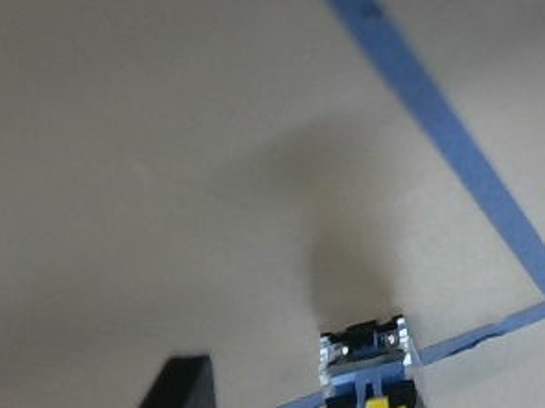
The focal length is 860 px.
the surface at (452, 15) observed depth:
19.1cm
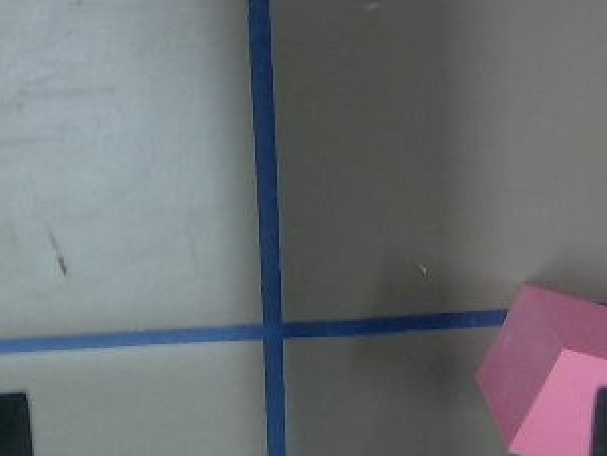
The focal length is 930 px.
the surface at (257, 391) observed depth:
50.1cm
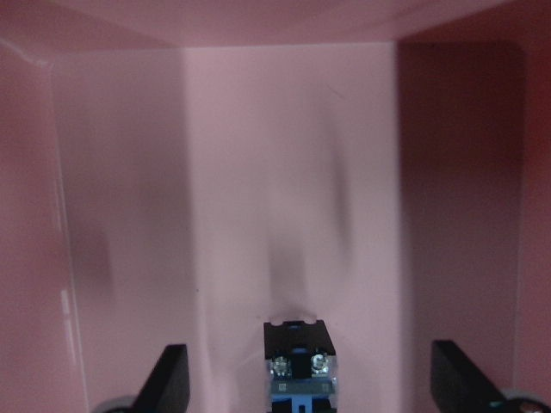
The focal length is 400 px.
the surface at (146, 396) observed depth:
11.2cm
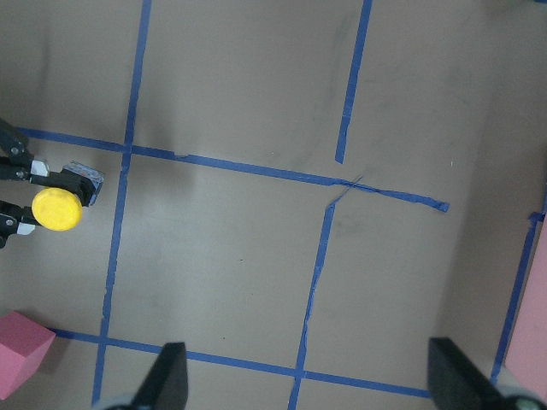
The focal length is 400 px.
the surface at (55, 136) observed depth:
45.8cm
